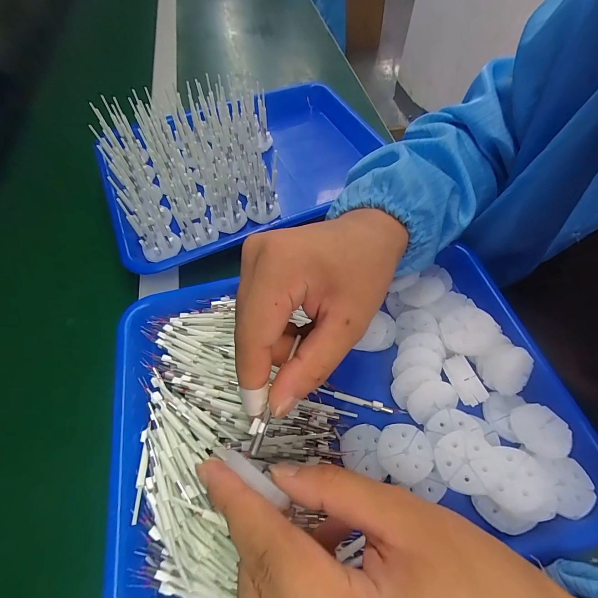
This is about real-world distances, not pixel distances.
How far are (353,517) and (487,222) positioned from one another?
27.5 centimetres

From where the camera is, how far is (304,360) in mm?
162

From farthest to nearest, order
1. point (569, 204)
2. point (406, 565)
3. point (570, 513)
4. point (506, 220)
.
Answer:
point (506, 220), point (569, 204), point (570, 513), point (406, 565)

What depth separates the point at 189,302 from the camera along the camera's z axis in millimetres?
291

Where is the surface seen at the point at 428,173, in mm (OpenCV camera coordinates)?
(93, -91, 232)

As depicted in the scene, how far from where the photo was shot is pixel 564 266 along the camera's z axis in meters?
0.283

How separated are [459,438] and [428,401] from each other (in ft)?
0.100

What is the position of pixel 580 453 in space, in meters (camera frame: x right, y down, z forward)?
(0.194, 0.106, 0.222)

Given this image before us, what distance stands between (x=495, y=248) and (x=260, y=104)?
0.317 metres

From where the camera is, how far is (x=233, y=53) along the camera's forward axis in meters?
0.621

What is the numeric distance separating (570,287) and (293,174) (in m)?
0.313

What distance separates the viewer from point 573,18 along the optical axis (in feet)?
0.682

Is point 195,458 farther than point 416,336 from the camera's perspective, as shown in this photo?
No

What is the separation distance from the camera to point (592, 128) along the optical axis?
0.661 feet

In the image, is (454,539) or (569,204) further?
(569,204)

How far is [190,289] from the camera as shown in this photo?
0.952 feet

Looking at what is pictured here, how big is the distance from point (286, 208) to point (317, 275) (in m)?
0.240

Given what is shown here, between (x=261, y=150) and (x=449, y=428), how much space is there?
0.387 meters

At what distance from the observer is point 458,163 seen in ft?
0.833

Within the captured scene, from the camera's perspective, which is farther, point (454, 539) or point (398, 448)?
point (398, 448)

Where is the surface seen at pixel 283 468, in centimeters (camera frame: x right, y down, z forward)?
(-0.8, 8.3, 15.7)

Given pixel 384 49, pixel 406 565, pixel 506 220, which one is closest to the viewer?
pixel 406 565

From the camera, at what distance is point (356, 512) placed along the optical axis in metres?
0.140
